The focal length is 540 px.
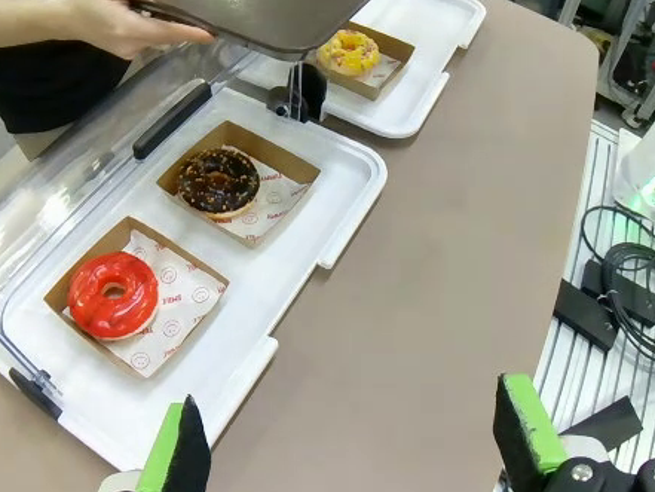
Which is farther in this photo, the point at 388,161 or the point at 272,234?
the point at 388,161

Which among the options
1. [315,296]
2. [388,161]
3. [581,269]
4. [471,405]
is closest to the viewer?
[471,405]

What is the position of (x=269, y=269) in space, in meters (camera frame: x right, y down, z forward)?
(-0.060, 0.025, 0.561)

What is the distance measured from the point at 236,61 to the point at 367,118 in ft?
0.855

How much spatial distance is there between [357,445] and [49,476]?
288 mm

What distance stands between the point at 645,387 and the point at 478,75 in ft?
1.826

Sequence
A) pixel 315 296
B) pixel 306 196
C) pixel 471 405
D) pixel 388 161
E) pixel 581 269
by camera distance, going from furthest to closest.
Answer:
pixel 581 269 → pixel 388 161 → pixel 306 196 → pixel 315 296 → pixel 471 405

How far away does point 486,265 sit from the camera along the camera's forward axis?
610 millimetres

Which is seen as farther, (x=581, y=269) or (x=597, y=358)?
(x=581, y=269)

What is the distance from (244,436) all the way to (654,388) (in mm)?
624

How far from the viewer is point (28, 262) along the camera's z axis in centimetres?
33.7

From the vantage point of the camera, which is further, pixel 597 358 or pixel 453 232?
pixel 597 358

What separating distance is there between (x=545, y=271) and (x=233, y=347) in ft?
1.239

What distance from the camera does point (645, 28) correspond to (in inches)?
91.84

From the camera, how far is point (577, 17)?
2447mm

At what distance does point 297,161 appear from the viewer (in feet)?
2.059

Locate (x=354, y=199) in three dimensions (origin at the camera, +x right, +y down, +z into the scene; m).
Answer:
(0.031, -0.054, 0.625)

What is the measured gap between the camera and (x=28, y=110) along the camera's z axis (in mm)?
790

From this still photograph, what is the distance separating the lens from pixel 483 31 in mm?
902

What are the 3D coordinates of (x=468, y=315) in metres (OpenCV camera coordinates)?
(0.154, 0.076, 0.569)

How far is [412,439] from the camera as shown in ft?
1.592

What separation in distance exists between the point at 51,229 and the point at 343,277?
31.5cm

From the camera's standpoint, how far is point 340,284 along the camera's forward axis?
0.571 m
